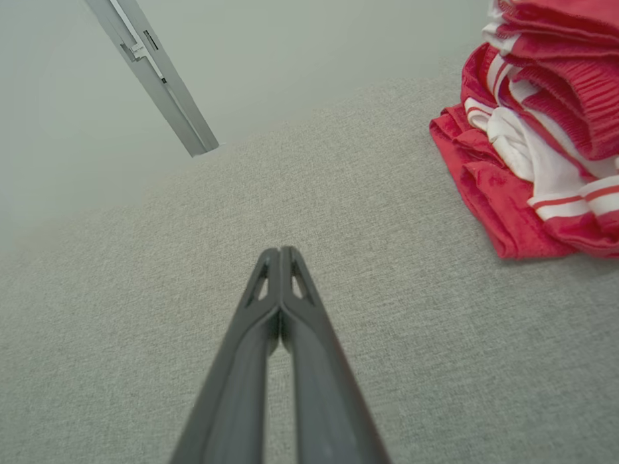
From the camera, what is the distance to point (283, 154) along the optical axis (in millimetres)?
344

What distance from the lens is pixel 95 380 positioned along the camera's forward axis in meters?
0.216

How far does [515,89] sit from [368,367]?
21.1 centimetres

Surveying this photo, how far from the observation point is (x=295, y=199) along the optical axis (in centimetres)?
28.0

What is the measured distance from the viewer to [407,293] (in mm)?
194

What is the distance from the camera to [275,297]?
0.081 metres

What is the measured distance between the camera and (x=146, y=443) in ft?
0.588

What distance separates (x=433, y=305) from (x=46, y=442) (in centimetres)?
26.4

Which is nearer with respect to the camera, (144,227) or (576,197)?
(576,197)

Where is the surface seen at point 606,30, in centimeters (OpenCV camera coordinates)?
(13.0, -8.9, 15.2)

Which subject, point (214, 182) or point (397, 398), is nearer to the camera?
point (397, 398)

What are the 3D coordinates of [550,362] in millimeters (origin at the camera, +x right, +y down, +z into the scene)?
(106, 57, 155)

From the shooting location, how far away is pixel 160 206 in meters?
0.356

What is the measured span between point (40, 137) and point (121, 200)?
475 mm

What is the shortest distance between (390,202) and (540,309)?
10.8 centimetres

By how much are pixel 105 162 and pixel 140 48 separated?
0.291 metres

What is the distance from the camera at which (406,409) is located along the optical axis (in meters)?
0.158

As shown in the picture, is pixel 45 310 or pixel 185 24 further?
pixel 185 24

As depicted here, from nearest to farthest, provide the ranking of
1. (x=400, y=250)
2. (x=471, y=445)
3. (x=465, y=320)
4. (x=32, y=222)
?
(x=471, y=445)
(x=465, y=320)
(x=400, y=250)
(x=32, y=222)

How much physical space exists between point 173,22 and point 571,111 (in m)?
0.637

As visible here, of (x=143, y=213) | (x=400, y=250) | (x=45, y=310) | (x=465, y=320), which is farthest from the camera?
(x=143, y=213)

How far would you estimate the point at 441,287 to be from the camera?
0.192 m

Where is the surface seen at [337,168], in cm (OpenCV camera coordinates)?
(2.4, -5.5, 29.2)
